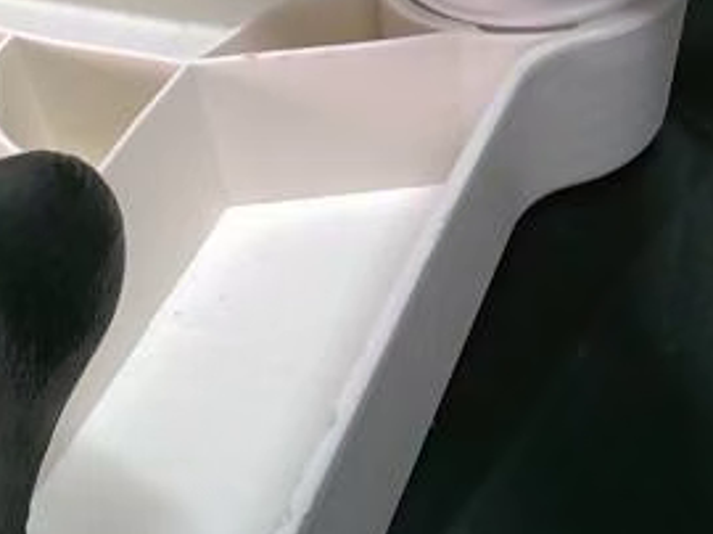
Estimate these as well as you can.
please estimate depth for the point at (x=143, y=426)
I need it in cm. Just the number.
16.4

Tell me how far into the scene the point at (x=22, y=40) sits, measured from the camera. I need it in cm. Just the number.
18.9

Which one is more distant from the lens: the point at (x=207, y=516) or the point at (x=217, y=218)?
point at (x=217, y=218)

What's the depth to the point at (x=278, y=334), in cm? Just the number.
17.5

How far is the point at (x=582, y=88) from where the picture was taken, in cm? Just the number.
18.4

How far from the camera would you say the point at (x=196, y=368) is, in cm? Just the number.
17.1

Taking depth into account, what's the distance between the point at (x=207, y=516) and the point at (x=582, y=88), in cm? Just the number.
9.4

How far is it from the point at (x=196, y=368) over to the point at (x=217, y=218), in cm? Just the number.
3.4

